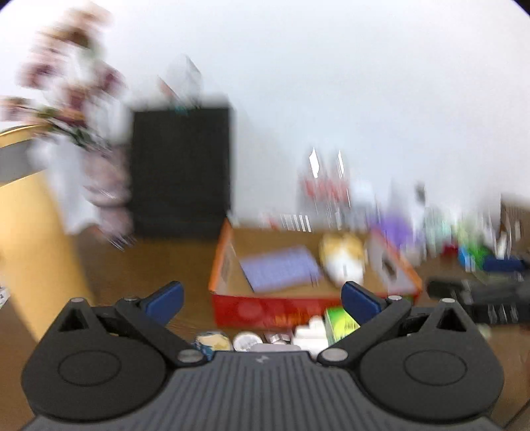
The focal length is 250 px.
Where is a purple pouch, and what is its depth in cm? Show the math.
Pixel: (273, 271)
Edges: (246, 277), (316, 262)
Size in pixels = sqrt((316 - 246)^2 + (277 - 262)^2) = 72 px
Real size: about 14.2 cm
Depth = focal length * real size / size in pixels = 250 * 14.2 / 72 = 49.3 cm
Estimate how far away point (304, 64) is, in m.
0.52
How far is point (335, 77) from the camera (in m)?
0.53
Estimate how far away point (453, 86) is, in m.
0.51
